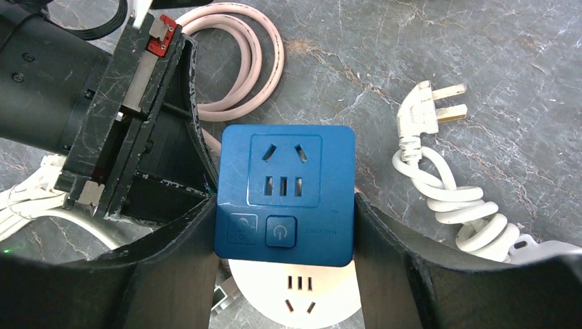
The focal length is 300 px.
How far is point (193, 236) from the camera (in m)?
0.10
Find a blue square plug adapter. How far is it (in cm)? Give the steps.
Pixel: (287, 164)
Opposite edges: (283, 262), (289, 125)
Size in the image = sqrt((289 - 283)^2 + (262 - 125)^2) = 137 px
Physical size: about 5.7 cm
Depth = focal length * physical size / size in the image = 300 * 5.7 / 137 = 12.5 cm
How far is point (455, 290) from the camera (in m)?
0.05
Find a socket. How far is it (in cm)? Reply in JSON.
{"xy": [304, 295], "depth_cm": 17.8}
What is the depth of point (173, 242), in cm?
8.6
